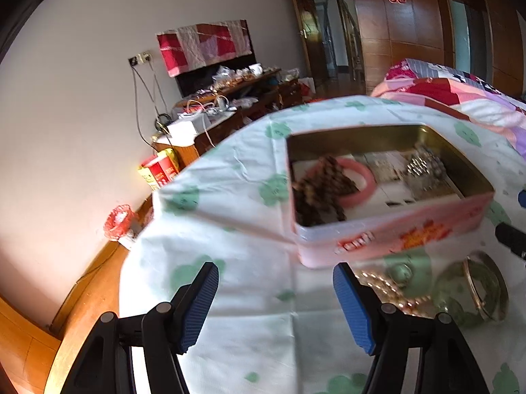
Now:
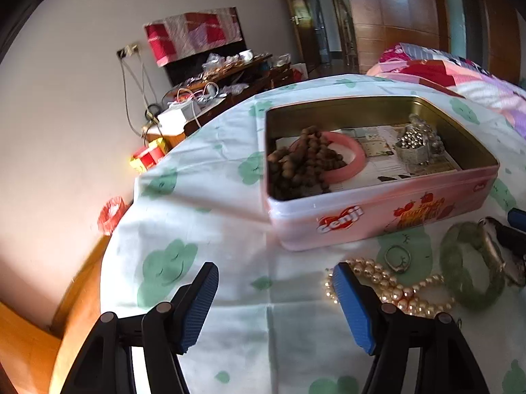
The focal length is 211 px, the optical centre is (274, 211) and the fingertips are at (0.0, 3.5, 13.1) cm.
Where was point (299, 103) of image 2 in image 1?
[316, 130]
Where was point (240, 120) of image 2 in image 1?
[257, 140]
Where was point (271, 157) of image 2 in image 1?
[295, 185]
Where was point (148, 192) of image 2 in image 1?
[170, 208]
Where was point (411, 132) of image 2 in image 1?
[416, 160]
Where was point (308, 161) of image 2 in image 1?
[327, 188]
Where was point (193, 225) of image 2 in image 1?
[219, 242]
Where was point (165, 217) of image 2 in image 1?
[191, 234]
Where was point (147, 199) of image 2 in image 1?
[170, 214]
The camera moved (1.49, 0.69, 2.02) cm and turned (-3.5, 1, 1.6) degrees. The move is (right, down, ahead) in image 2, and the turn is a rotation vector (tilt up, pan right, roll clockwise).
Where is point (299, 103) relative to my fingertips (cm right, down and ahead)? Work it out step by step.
Same point in image 1: (316, 130)
Lens distortion: noticeable, but triangulation still works here
Without the rotation = (316, 130) rotated by (3.5, -1, -1.6) degrees = (311, 114)
Parallax in x = 311 - 299 = 12 px
Pixels from centre = 311 - 274 = 37 px
Depth = (focal length * move right - pixels from centre * move ahead) / parallax = (211 * 1.49 - 37 * 2.02) / 12 = (314.39 - 74.74) / 12 = 239.65 / 12 = 20.0 cm
Right of the camera ≈ 2.6 cm
Down from the camera ≈ -11.4 cm
Offset = (right, down, depth) - fingertips = (2.6, -11.4, 20.0) - (0.0, 3.5, 13.1) = (2.6, -14.9, 6.9) cm
Would the fingertips close on that exact spot? no
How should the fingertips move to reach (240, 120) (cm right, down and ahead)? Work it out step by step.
Same point in image 1: (257, 140)
Lens distortion: too large to triangulate
Depth by eye ≈ 30.0 cm
Right of the camera ≈ -5.3 cm
Down from the camera ≈ -14.0 cm
Offset = (right, down, depth) - fingertips = (-5.3, -14.0, 30.0) - (0.0, 3.5, 13.1) = (-5.3, -17.5, 16.9) cm
Would the fingertips close on that exact spot? no
